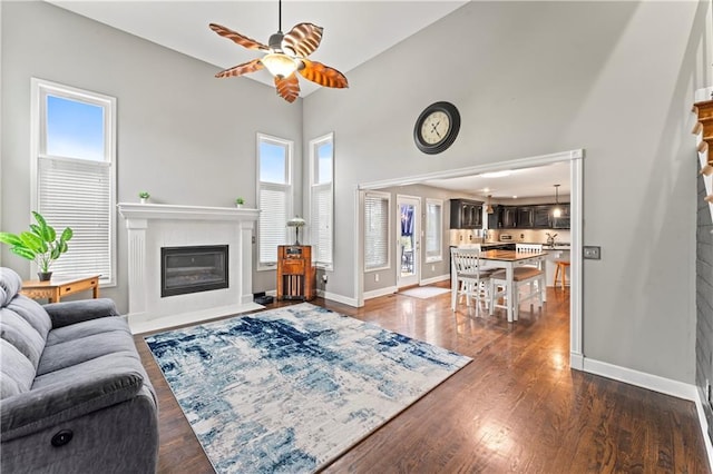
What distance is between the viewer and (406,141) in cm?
432

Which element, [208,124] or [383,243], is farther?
[383,243]

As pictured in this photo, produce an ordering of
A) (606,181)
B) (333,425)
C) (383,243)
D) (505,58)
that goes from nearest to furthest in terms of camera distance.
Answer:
(333,425), (606,181), (505,58), (383,243)

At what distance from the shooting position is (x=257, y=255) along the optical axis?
5527mm

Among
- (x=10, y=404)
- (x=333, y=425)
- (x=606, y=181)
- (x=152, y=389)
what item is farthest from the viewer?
(x=606, y=181)

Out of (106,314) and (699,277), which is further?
(106,314)

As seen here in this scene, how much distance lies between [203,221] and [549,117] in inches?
192

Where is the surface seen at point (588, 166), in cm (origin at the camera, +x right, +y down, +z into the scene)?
(216, -66, 274)

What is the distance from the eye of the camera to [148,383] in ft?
5.18

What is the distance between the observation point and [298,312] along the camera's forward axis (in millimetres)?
4621

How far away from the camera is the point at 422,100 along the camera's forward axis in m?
4.11

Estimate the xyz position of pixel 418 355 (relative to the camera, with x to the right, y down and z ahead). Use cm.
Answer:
(64, 123, 305)

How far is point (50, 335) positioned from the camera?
2.25m

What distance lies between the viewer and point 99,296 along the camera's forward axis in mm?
3938

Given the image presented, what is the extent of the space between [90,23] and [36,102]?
130 cm

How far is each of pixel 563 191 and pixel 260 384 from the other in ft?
31.4

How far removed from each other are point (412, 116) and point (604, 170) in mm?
2415

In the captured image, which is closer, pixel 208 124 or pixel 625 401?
pixel 625 401

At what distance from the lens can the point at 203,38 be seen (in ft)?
14.0

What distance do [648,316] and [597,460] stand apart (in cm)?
145

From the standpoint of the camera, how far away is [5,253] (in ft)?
11.1

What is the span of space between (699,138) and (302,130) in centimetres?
559

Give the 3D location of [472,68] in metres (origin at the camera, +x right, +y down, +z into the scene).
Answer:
(1.41, -2.04, 3.56)
